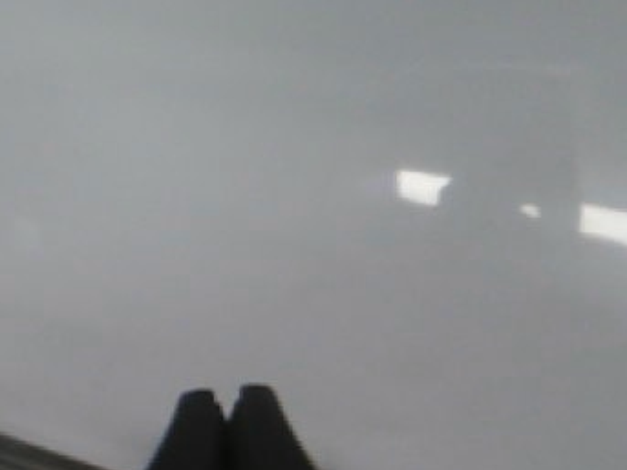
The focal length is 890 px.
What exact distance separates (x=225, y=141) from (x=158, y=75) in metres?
0.022

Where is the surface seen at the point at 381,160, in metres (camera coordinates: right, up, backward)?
(0.014, 0.016, -0.189)

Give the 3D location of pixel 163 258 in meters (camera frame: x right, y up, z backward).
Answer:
(-0.034, -0.005, -0.202)

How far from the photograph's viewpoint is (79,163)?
0.204 metres

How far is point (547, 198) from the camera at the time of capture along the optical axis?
184 millimetres

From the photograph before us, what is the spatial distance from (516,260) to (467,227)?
0.038 ft

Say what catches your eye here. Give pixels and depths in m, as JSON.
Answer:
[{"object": "board", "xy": [273, 68], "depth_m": 0.192}]

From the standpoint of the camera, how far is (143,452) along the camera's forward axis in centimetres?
20.3

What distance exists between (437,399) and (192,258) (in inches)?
2.41

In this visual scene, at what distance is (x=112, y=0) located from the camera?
19.7 centimetres

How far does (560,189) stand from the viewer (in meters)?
0.183

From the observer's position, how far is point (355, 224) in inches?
7.57

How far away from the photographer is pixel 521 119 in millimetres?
183

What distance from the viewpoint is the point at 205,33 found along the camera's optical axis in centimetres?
19.4
